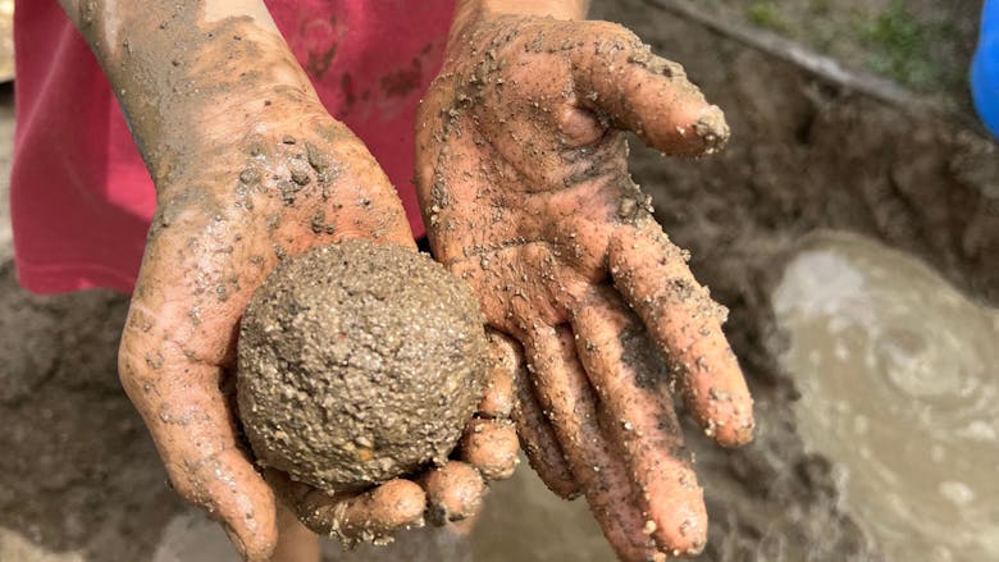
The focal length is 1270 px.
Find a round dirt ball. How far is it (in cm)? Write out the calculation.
Location: (357, 364)
Opposite edges: (252, 448), (462, 284)
Apparent size = sqrt((462 - 252)^2 + (448 - 284)^2) = 266 px
Real size ≈ 7.2 cm
Distance from the camera = focal length * real size / apparent size = 1270 * 7.2 / 266 = 34.4 cm
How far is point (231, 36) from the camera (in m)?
0.377
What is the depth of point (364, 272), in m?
0.348
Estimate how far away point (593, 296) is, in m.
0.368
